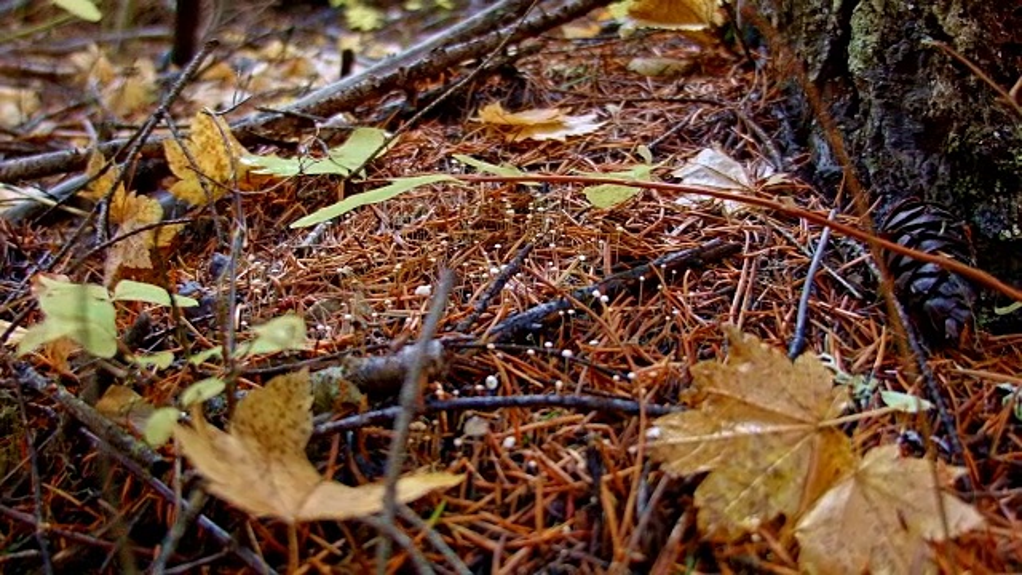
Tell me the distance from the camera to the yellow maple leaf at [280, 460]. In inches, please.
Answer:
Close to 15.3 inches.
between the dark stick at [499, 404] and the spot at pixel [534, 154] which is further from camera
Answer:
That's the spot at pixel [534, 154].
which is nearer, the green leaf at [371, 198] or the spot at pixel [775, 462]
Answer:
Looks like the spot at pixel [775, 462].
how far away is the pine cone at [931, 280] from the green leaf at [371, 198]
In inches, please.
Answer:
~9.4 inches
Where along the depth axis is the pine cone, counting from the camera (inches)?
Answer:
18.4 inches.
